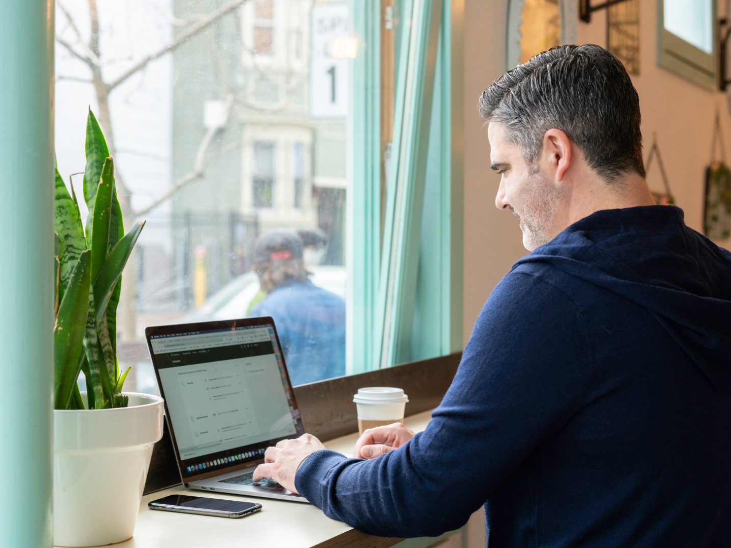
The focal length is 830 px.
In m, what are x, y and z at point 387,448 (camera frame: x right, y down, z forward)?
(0.03, 0.27, 1.30)

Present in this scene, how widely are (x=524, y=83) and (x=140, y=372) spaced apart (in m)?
0.90

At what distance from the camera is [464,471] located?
3.09 feet

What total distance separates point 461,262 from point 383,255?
234mm

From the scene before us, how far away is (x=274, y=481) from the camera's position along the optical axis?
131cm

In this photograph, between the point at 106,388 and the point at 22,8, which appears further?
the point at 106,388

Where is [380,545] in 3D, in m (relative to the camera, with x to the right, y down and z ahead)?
(0.02, 0.38, 1.16)

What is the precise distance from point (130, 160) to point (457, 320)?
0.98 m

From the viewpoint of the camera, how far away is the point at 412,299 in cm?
213

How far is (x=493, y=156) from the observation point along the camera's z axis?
117cm

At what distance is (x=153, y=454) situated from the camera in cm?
132

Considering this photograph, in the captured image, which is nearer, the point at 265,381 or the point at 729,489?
the point at 729,489

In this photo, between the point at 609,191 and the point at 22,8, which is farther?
the point at 609,191

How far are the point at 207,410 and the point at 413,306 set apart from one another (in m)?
0.88

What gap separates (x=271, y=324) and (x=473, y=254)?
880mm

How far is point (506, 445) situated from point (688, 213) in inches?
130

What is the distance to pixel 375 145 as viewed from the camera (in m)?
2.09

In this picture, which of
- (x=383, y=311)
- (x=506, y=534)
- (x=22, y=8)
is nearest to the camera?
(x=22, y=8)

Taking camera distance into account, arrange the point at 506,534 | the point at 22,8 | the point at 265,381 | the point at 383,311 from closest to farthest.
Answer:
the point at 22,8 → the point at 506,534 → the point at 265,381 → the point at 383,311

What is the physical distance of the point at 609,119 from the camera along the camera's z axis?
1057 millimetres

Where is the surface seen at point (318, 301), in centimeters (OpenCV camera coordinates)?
(-11, 7, 203)

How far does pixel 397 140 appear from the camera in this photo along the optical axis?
6.73ft

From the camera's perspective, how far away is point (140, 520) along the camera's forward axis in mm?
1156
